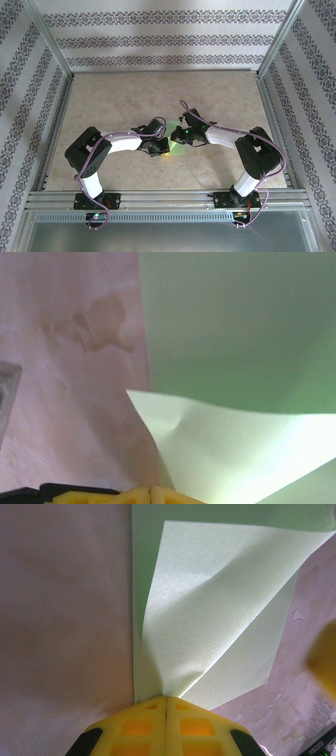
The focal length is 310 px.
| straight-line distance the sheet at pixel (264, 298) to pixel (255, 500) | 7.4 cm |
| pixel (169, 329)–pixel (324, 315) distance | 5.7 cm |
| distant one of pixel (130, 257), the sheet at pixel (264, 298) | pixel (130, 257) |
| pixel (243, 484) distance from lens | 11.6 cm |
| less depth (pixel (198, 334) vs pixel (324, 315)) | pixel (324, 315) |
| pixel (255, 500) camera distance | 11.7 cm |
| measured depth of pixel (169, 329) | 12.8 cm |
